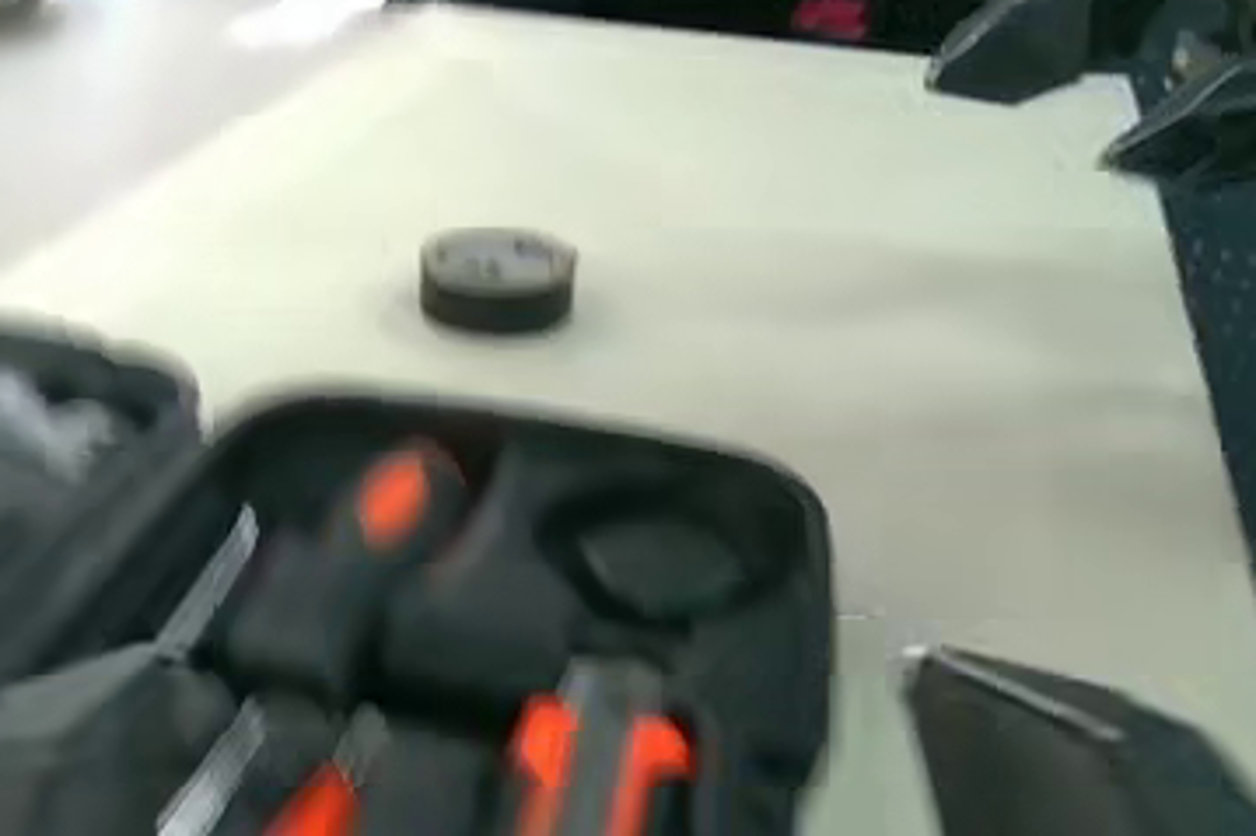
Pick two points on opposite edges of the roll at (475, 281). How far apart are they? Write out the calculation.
True span ≈ 4.8 cm
Edges: (421, 281), (572, 281)
Span in the image = 572 - 421 = 151 px
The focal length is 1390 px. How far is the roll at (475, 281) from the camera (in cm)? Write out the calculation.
Depth = focal length × true span / span in the image = 1390 × 4.8 / 151 = 44.2 cm
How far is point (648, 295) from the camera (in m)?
0.466
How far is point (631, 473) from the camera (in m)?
0.320
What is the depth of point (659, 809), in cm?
22.8
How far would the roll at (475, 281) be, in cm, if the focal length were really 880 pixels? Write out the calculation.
Depth = focal length × true span / span in the image = 880 × 4.8 / 151 = 28.0 cm
